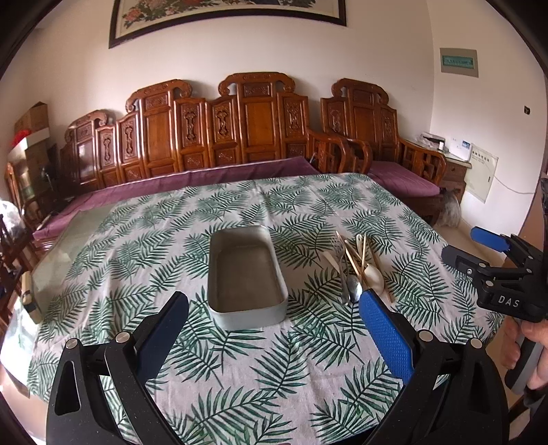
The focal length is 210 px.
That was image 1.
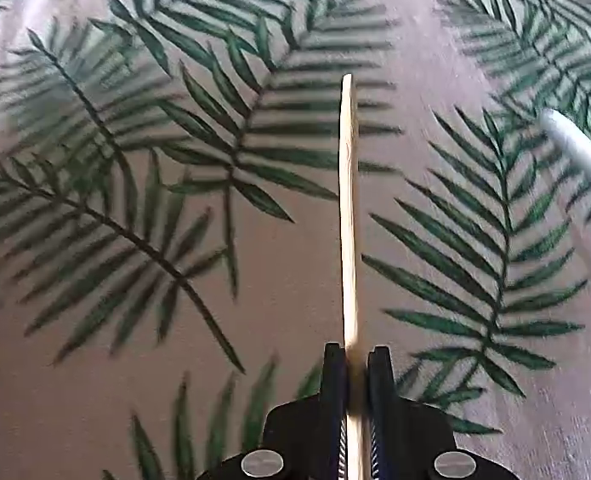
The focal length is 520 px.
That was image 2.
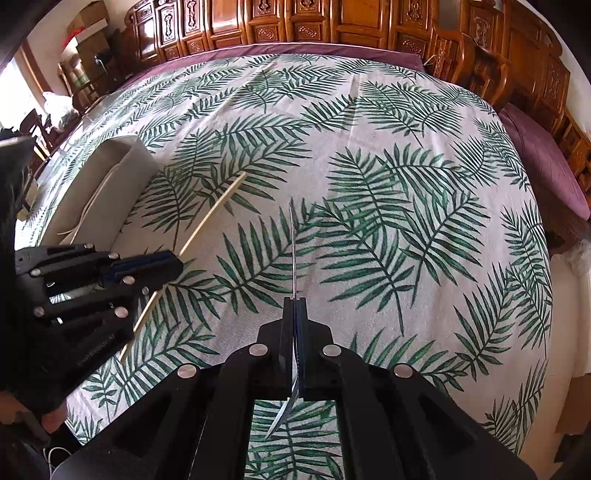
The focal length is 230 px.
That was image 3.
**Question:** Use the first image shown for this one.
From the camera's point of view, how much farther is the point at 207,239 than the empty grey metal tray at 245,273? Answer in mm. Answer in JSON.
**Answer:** {"estimate_mm": 93}

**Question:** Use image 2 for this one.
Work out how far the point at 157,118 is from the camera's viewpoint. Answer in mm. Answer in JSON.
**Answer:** {"estimate_mm": 192}

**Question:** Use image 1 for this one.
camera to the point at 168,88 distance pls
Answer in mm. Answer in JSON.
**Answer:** {"estimate_mm": 1042}

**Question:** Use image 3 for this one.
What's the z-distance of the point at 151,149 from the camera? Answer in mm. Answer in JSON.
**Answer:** {"estimate_mm": 264}

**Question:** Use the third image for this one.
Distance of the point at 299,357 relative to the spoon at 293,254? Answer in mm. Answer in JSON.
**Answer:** {"estimate_mm": 103}

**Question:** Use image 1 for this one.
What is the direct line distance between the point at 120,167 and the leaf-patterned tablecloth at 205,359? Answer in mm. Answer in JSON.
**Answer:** {"estimate_mm": 1531}

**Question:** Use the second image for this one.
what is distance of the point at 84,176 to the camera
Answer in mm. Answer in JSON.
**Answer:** {"estimate_mm": 180}

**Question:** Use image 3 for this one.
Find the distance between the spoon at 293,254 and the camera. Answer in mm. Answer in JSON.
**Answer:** {"estimate_mm": 174}

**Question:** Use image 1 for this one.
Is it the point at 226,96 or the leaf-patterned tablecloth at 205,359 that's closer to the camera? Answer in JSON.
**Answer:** {"estimate": "leaf-patterned tablecloth at 205,359"}

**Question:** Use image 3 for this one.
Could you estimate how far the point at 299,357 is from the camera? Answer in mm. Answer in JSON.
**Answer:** {"estimate_mm": 77}

